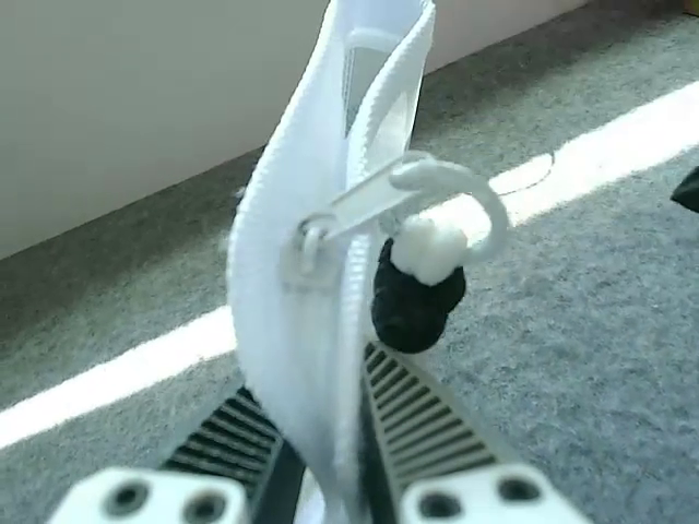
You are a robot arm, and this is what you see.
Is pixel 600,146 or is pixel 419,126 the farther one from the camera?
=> Pixel 419,126
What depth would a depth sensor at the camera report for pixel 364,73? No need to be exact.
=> 6 inches
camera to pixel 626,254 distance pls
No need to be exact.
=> 12 inches
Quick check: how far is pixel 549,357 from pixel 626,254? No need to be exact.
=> 4 inches
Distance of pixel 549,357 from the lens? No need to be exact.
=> 11 inches
